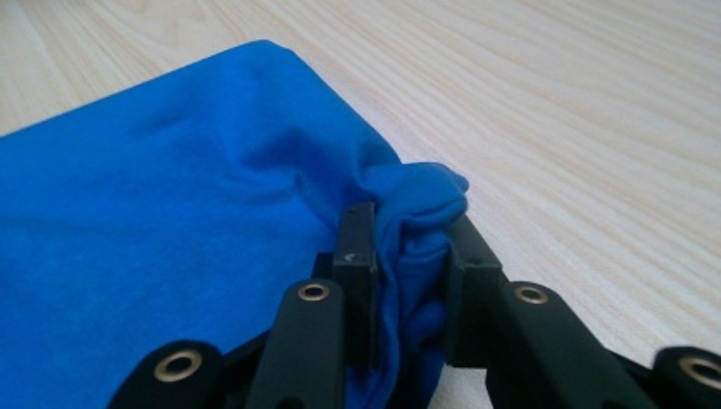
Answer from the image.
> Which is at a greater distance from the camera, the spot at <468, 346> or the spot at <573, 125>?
spot at <573, 125>
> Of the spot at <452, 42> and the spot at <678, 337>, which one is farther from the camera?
spot at <452, 42>
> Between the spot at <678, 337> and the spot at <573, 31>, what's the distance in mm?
155
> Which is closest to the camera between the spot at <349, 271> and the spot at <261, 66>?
spot at <349, 271>
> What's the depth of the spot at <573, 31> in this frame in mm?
192
